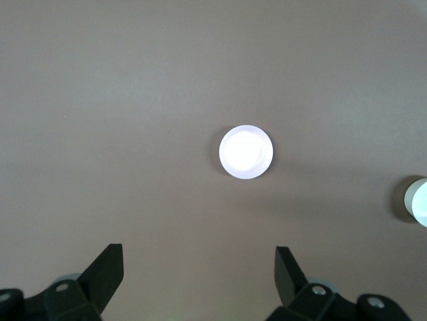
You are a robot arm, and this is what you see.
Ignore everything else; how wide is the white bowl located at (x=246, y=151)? 4.9 inches
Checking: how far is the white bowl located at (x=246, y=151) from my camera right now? 24.4 inches
